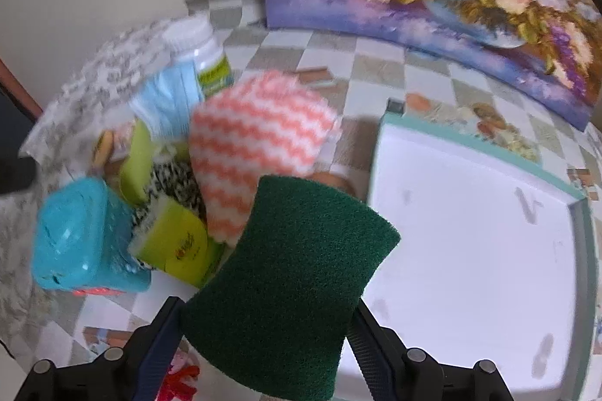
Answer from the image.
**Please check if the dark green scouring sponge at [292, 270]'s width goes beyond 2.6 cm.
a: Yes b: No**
a

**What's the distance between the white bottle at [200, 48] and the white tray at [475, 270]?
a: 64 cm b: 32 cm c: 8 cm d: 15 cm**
b

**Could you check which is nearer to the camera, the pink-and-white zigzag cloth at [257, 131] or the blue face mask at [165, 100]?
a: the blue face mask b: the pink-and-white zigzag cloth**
b

